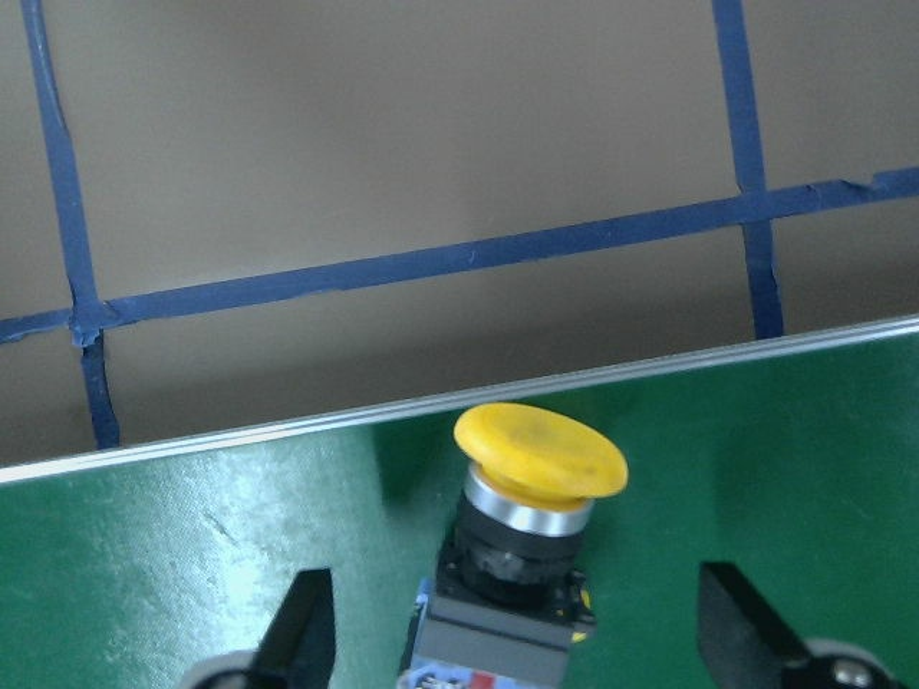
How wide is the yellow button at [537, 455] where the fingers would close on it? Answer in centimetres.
2.4 cm

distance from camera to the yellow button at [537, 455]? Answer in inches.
5.9 in

